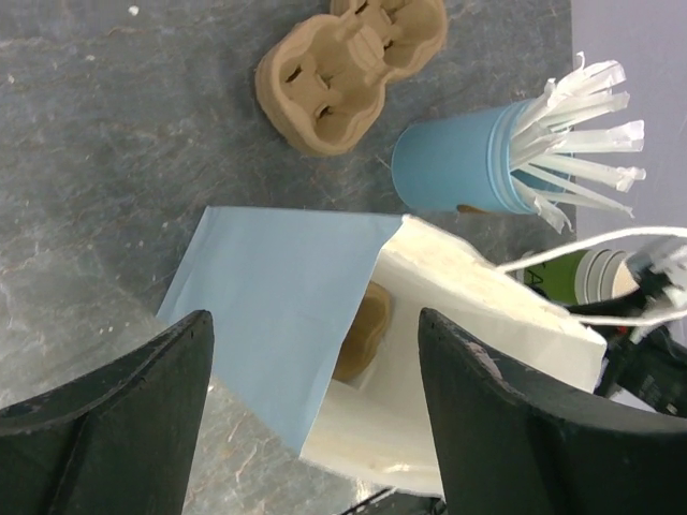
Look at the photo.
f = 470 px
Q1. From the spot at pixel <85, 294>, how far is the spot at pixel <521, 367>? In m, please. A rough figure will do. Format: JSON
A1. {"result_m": 0.37}

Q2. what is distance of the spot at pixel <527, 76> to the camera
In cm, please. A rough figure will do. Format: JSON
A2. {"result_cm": 67}

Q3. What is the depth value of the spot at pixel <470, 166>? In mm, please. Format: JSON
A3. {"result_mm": 453}

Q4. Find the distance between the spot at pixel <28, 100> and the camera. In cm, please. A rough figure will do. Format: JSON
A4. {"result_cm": 34}

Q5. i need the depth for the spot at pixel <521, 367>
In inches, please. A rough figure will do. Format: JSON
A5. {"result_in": 4}

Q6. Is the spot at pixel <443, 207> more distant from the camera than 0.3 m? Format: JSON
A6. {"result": true}

